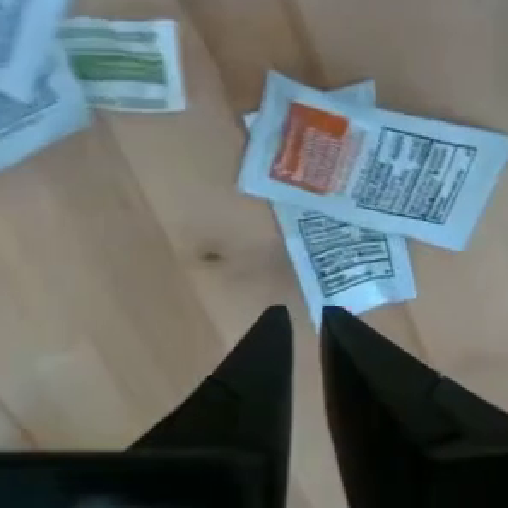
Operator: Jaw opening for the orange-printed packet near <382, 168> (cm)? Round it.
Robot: About 3 cm, judging by the image.
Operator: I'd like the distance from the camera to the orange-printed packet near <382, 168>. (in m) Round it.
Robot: It's roughly 0.14 m from the lens.
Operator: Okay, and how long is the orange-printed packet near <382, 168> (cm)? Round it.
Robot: 6 cm or so.
